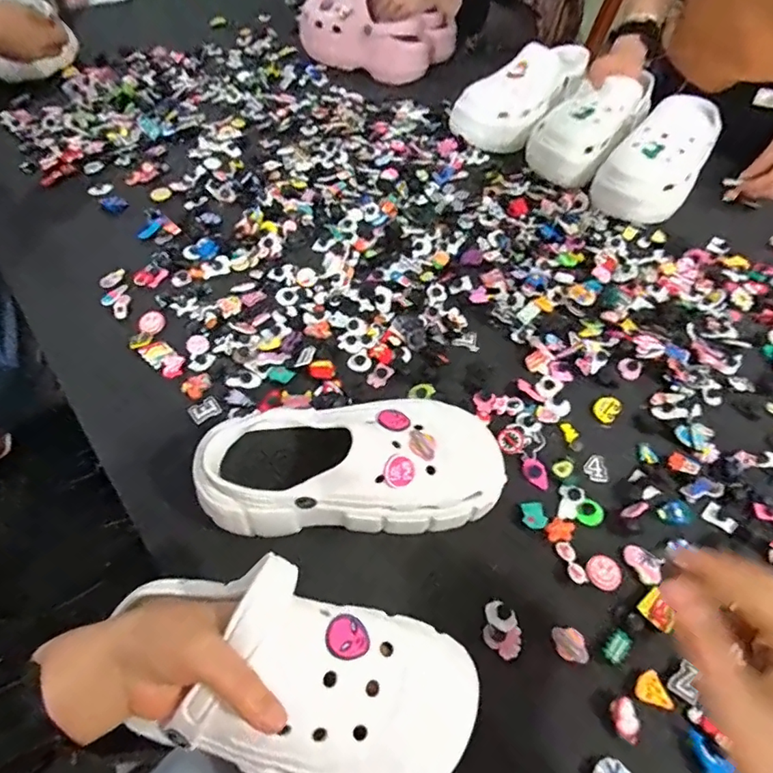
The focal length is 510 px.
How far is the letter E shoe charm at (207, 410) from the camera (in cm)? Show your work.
Edges: (190, 418), (219, 403)
True size across the line of sight ≈ 3.1 cm
Size in the image = sqrt((219 - 190)^2 + (418 - 403)^2) = 33 px
Depth = focal length * true size / size in the image = 510 * 3.1 / 33 = 47.9 cm
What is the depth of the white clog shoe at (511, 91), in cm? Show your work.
Edges: (571, 44), (477, 149)
True size across the line of sight ≈ 21.3 cm
Size in the image = sqrt((571 - 477)^2 + (149 - 44)^2) = 141 px
Depth = focal length * true size / size in the image = 510 * 21.3 / 141 = 77.0 cm
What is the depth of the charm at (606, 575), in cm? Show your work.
Edges: (585, 573), (622, 573)
True size across the line of sight ≈ 2.9 cm
Size in the image = 622 - 585 = 37 px
Depth = focal length * true size / size in the image = 510 * 2.9 / 37 = 40.0 cm
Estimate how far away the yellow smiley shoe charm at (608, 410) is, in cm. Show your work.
Edges: (591, 409), (622, 409)
True size across the line of sight ≈ 3.0 cm
Size in the image = 622 - 591 = 31 px
Depth = focal length * true size / size in the image = 510 * 3.0 / 31 = 49.4 cm
